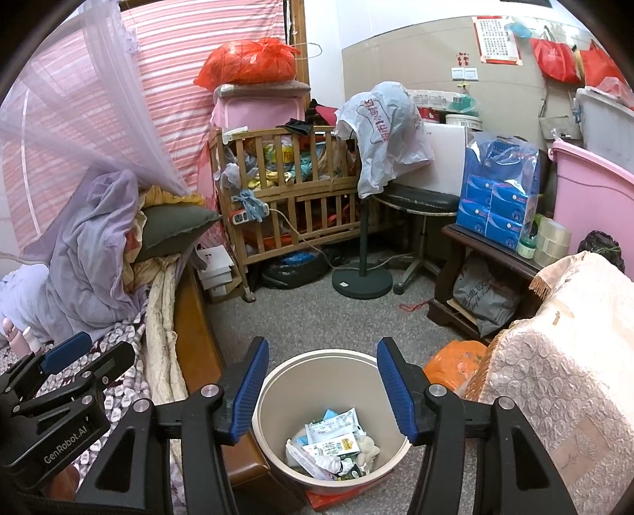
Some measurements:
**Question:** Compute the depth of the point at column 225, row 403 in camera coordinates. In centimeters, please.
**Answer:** 7.4 cm

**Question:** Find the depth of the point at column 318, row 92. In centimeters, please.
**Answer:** 158.7 cm

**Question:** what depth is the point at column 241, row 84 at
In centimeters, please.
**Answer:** 89.2 cm

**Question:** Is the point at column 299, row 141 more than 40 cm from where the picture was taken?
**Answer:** yep

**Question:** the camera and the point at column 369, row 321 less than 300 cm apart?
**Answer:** yep

